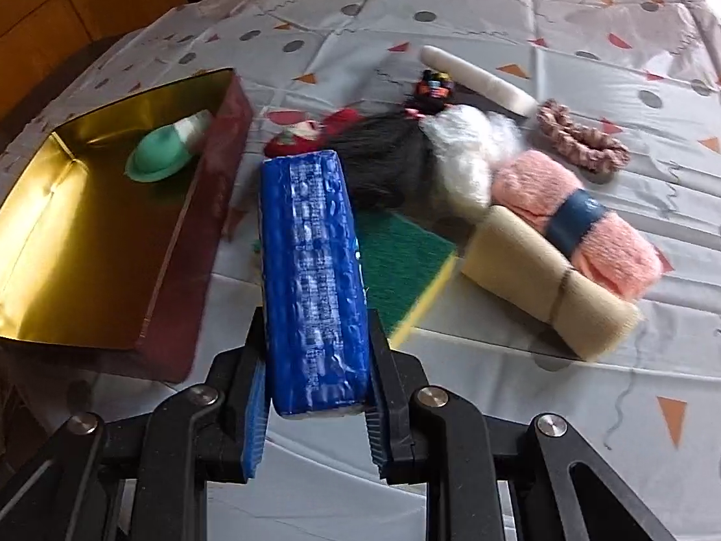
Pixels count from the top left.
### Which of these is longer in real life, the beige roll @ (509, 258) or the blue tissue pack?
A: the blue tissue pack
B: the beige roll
B

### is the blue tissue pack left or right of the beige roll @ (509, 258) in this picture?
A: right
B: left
B

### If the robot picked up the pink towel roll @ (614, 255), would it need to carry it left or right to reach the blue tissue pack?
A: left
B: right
A

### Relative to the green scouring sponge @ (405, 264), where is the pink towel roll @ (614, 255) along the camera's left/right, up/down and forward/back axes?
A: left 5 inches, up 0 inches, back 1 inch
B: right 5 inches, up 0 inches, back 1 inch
B

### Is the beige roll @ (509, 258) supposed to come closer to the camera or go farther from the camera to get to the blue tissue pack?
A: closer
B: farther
A

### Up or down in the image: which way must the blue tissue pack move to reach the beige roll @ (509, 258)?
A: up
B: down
A

